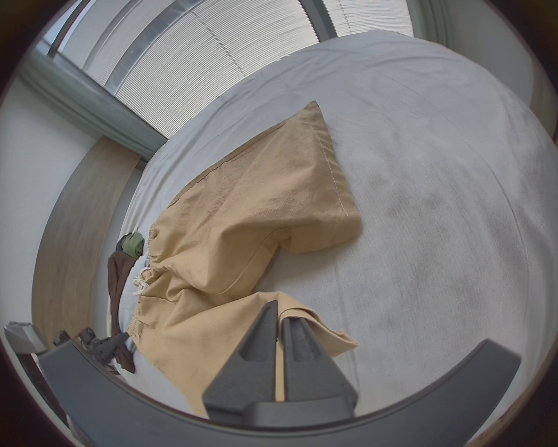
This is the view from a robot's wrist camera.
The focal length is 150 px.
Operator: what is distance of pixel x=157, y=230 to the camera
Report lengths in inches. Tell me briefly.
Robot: The range from the camera to pixel x=157, y=230 is 10.9 inches.
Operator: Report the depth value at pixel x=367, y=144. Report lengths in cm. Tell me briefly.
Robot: Along the camera's viewing axis, pixel x=367, y=144 is 15.6 centimetres out.
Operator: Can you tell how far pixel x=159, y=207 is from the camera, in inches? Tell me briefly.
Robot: Pixel x=159, y=207 is at a depth of 15.5 inches.
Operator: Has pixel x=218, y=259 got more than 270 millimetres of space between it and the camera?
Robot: No
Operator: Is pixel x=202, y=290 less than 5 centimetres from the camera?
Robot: No
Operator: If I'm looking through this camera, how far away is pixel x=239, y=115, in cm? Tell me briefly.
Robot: The distance from the camera to pixel x=239, y=115 is 36.4 centimetres.
